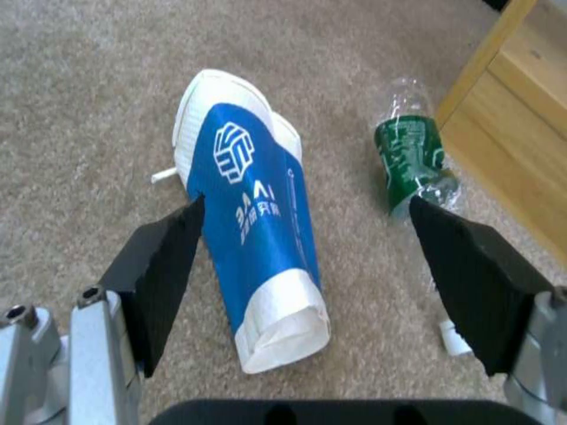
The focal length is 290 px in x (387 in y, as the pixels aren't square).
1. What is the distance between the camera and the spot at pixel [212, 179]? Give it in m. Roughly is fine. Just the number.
0.15
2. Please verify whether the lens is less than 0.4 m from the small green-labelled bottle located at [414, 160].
Yes
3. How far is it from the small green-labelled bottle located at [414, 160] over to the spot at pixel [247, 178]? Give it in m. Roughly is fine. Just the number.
0.15
